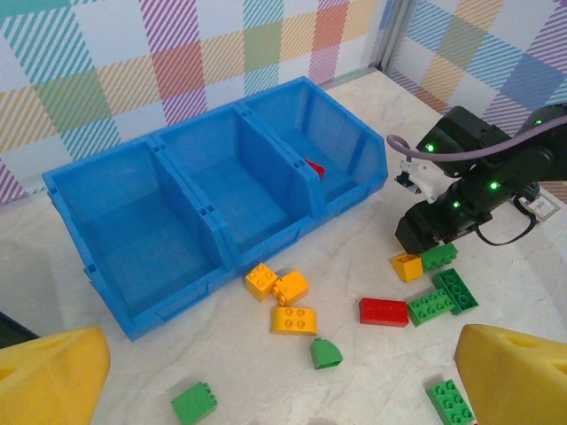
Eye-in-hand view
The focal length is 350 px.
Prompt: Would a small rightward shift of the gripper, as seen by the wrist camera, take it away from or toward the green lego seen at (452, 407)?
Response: toward

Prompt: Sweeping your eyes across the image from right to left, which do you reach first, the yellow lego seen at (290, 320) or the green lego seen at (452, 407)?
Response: the green lego

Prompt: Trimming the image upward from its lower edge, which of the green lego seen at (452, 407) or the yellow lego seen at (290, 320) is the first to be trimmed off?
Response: the green lego

